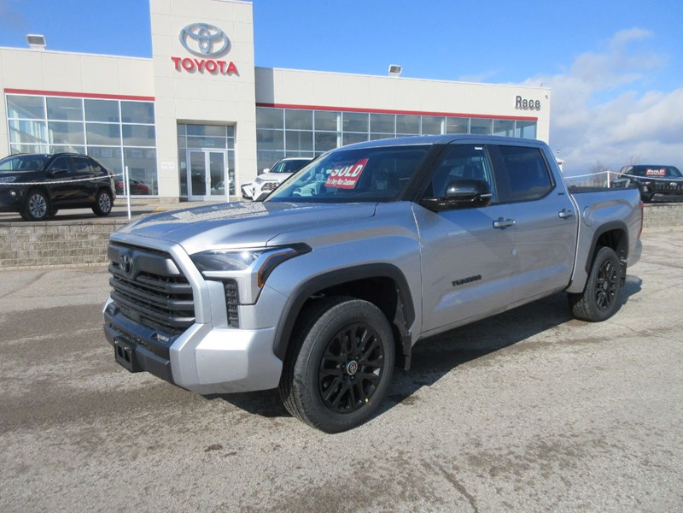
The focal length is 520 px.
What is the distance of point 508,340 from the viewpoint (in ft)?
16.6

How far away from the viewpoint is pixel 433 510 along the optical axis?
248cm

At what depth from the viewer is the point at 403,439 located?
314 centimetres

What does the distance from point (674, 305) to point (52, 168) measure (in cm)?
1307

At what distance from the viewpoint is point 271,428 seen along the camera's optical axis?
10.8ft

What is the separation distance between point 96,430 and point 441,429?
7.23ft

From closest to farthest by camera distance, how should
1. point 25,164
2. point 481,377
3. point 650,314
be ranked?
point 481,377 → point 650,314 → point 25,164

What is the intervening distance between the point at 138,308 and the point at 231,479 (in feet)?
3.86

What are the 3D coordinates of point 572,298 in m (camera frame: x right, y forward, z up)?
(2.49, 5.58, -0.46)

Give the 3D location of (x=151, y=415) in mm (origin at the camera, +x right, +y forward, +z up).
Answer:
(-1289, 3512, -1075)

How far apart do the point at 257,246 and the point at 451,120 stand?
26972 mm

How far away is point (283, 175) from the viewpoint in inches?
618

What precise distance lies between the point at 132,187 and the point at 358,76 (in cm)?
1204

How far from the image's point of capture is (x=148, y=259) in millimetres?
2965

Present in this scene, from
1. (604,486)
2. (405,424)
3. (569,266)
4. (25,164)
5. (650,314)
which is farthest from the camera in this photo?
(25,164)

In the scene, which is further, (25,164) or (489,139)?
(25,164)

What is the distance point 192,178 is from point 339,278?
22.8m

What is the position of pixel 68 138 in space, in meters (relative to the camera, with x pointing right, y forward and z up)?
(-11.97, 22.72, 5.19)

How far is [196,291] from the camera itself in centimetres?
273

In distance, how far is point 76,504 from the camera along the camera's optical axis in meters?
2.55

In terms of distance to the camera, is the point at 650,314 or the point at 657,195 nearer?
the point at 650,314

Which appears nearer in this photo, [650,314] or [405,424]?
[405,424]

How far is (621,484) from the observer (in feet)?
8.71
